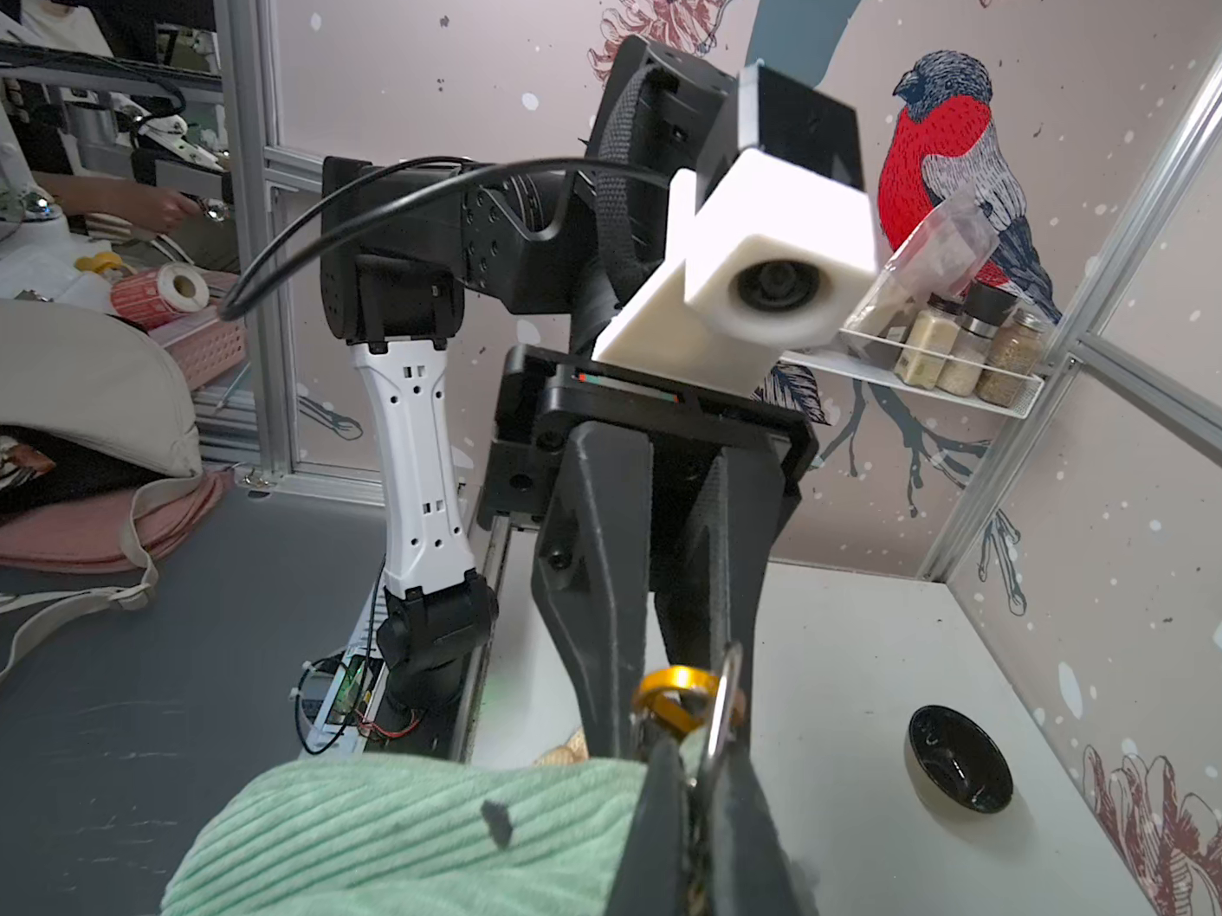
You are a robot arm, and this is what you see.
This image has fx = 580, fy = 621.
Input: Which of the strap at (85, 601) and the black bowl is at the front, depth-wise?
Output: The strap.
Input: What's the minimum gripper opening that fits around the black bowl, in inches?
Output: Roughly 3.1 inches.
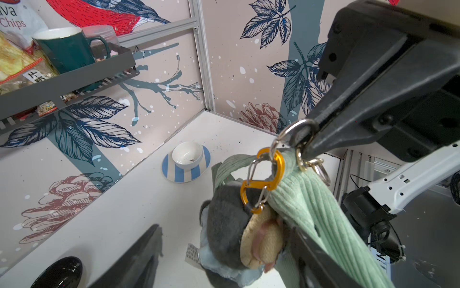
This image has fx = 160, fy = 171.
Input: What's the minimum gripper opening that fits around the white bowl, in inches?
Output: Roughly 4.7 inches.
